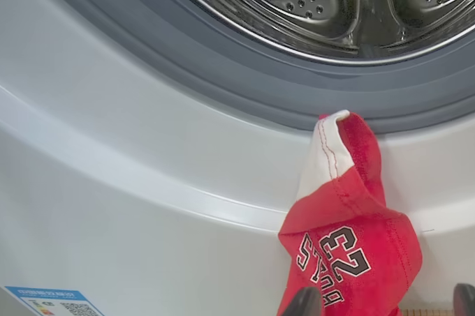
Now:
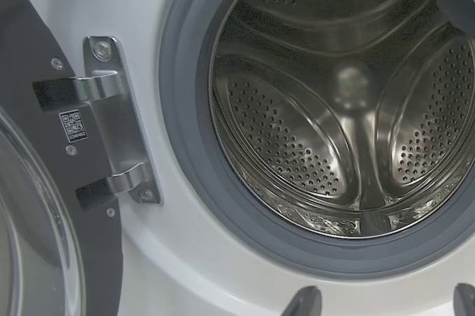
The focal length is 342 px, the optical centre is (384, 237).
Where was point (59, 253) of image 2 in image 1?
out of view
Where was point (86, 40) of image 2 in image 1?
out of view
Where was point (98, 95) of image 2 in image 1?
out of view
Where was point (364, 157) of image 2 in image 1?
out of view
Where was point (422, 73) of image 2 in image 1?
out of view
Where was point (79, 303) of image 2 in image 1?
out of view
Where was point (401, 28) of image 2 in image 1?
out of view
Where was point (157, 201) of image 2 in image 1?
out of view
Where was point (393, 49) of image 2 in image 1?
out of view
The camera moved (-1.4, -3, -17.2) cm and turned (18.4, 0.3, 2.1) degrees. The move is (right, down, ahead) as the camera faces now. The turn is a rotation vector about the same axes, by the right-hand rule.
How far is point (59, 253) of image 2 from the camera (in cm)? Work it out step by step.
Same point in image 1: out of view, so can't triangulate
Depth ≈ 17.6 cm
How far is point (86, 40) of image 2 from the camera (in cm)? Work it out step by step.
Same point in image 1: out of view, so can't triangulate
Depth ≈ 25.6 cm
